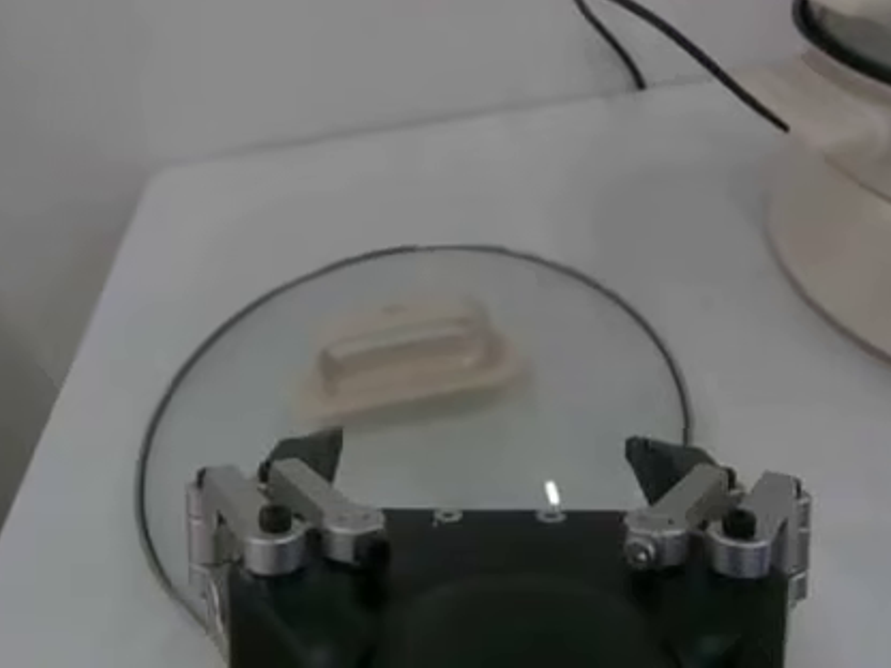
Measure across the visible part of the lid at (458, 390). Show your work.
True size: about 28.2 cm
Edges: (140, 464), (661, 343)
Size in the image = sqrt((661 - 140)^2 + (464 - 343)^2) = 535 px
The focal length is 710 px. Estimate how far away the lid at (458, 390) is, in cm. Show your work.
Depth = focal length * true size / size in the image = 710 * 28.2 / 535 = 37.4 cm
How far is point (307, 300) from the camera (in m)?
0.443
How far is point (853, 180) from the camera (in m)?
0.345
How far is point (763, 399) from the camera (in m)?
0.355
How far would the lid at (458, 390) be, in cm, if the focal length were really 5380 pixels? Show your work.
Depth = focal length * true size / size in the image = 5380 * 28.2 / 535 = 283.6 cm
